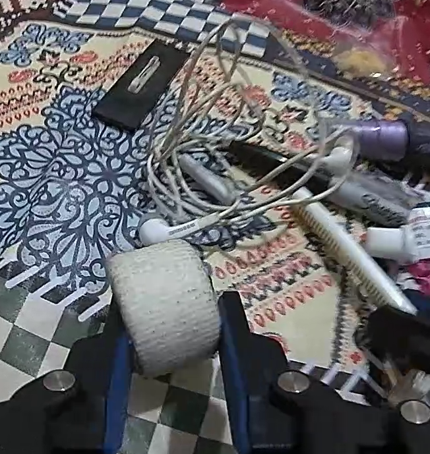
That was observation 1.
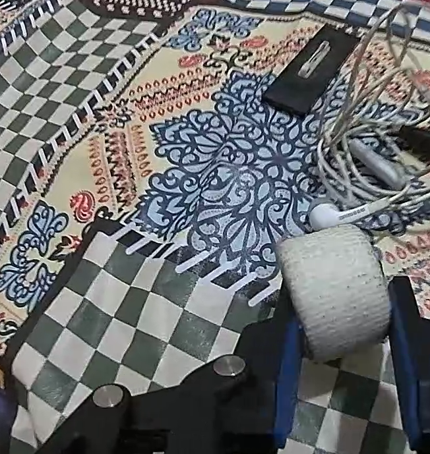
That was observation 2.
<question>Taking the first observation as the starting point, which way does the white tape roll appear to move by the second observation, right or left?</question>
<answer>Right.</answer>
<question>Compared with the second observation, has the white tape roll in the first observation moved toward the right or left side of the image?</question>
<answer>Left.</answer>
